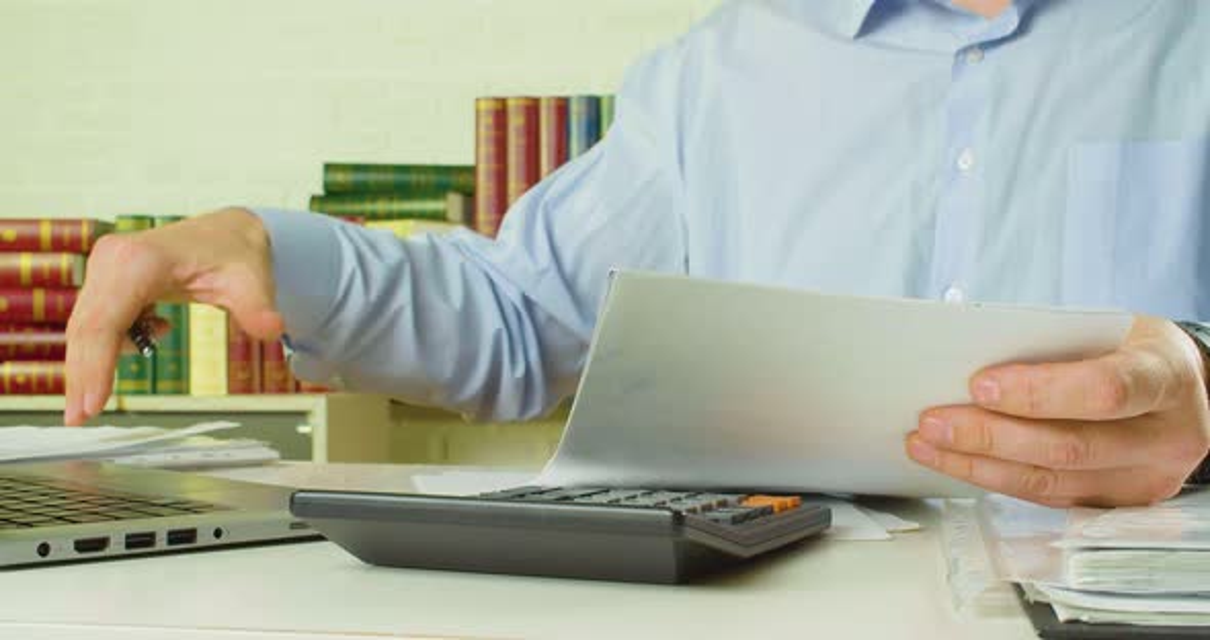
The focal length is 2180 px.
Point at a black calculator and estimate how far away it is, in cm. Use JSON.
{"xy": [565, 532], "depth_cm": 86.2}
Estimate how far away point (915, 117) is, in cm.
150.7
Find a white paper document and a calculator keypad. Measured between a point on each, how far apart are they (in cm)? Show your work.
White paper document: at (786, 382), depth ~ 96.7 cm
Calculator keypad: at (657, 499), depth ~ 90.4 cm
Difference in the image plane ~ 7.5 cm
Depth difference = 96.7 - 90.4 = 6.3 cm
Distance = sqrt(difference in the image plane**2 + depth difference**2) = sqrt(7.5**2 + 6.3**2) = 9.8 cm
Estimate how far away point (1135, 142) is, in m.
1.484
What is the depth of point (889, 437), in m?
1.007
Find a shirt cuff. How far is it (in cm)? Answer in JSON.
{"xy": [304, 269], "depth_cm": 132.2}
